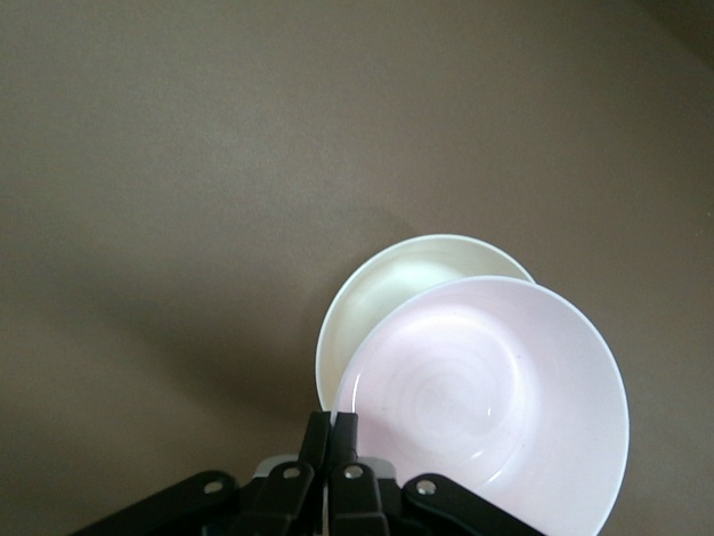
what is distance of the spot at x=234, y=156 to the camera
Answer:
22.6 cm
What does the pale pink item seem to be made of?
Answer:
It seems to be made of smooth, glossy plastic or ceramic.
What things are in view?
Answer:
Two bowls, a black gripper and a brown surface.
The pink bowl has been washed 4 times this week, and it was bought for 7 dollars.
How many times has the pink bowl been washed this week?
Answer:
The pink bowl has been washed 4 times this week.
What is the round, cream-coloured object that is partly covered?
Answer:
It is a bowl.
